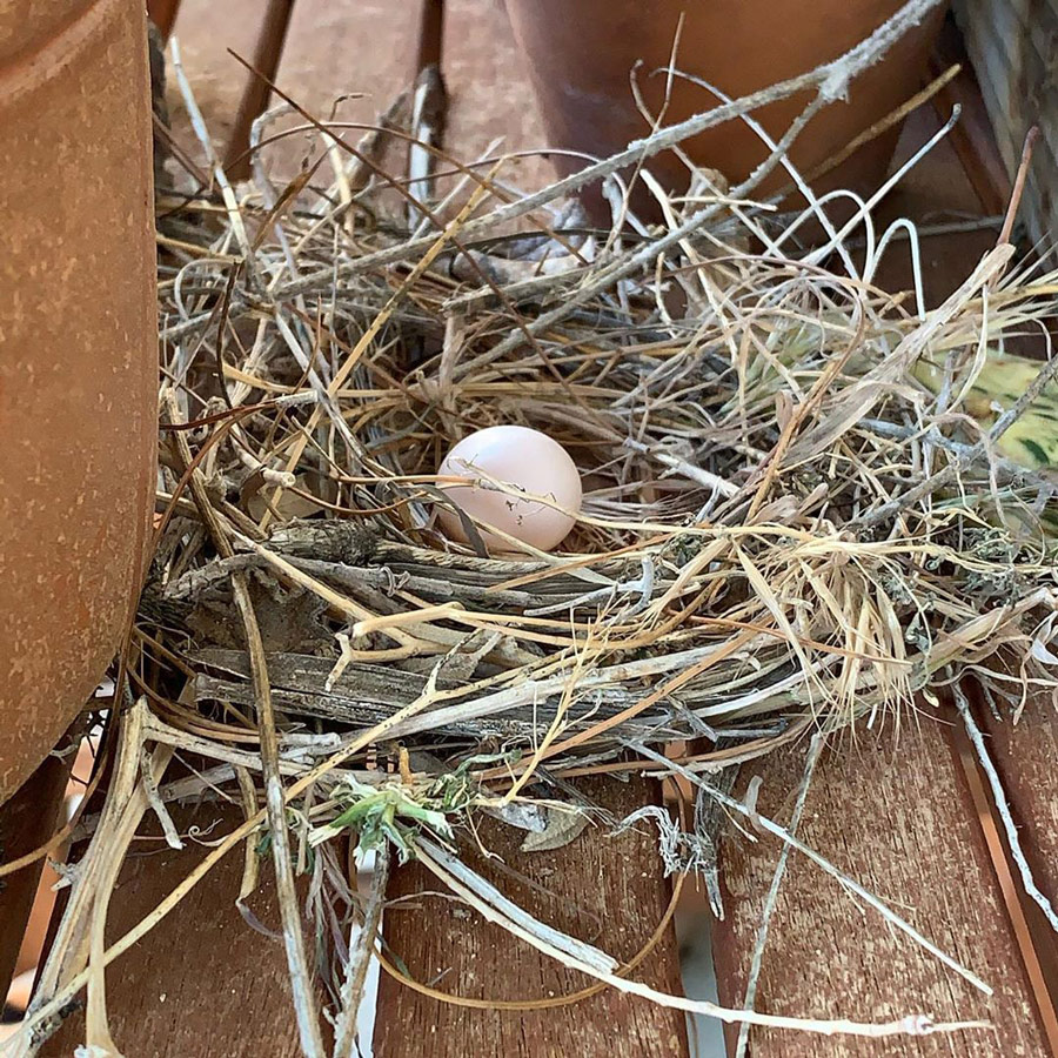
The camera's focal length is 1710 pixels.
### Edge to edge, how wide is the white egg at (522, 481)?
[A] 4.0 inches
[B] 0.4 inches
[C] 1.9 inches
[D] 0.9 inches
[D]

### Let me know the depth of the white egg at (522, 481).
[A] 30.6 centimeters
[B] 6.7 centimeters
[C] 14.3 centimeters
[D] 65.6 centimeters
[A]

